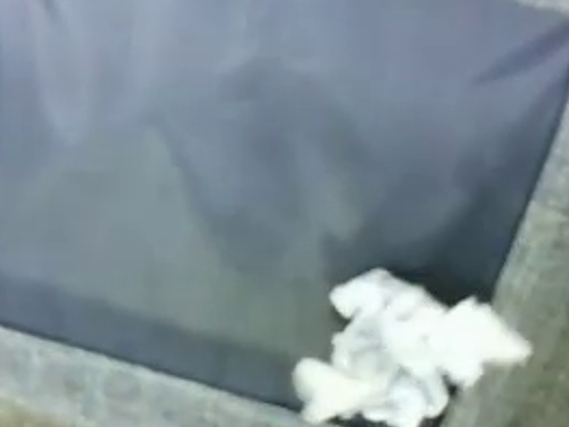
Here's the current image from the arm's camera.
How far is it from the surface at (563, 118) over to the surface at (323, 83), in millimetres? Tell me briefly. Measured in 3D, the distance from the surface at (563, 118) to the surface at (323, 83) is 74 millimetres.
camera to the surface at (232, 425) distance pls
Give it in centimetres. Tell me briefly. The camera is separated from the surface at (232, 425) by 28.4 centimetres.
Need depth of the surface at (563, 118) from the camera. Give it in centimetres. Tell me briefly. Relative to the camera, the surface at (563, 118) sits at a depth of 23.2 centimetres.
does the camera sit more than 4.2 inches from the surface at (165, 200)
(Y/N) Y
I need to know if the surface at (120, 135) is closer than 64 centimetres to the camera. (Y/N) Y
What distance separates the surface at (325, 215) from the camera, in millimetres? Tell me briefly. Measured from the camera, the surface at (325, 215) is 256 millimetres away.
